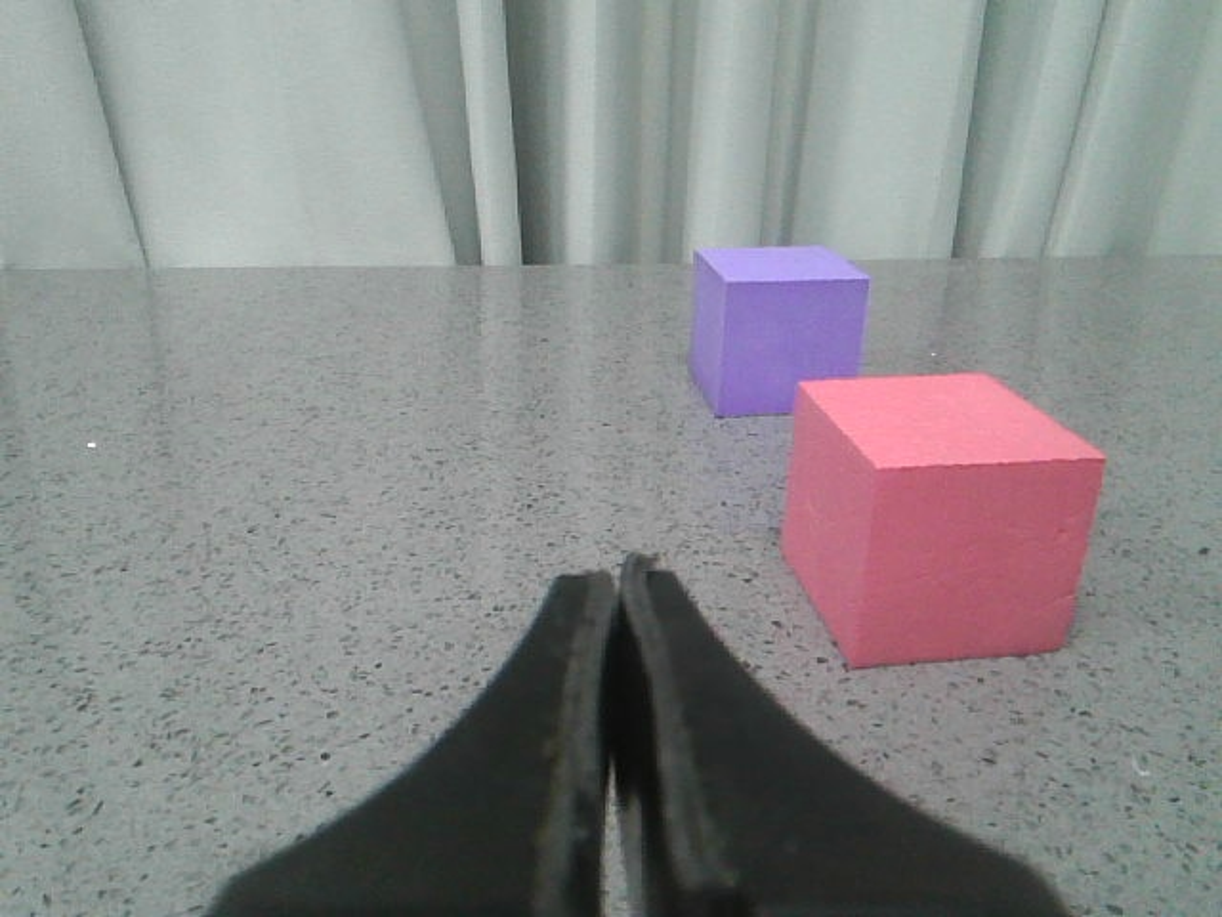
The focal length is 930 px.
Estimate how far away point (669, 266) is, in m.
0.641
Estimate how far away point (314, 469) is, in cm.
34.9
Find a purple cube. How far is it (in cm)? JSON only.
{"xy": [776, 327], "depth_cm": 38.5}
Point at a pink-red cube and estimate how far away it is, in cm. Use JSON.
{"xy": [938, 516], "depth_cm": 23.1}
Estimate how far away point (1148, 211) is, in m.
0.695
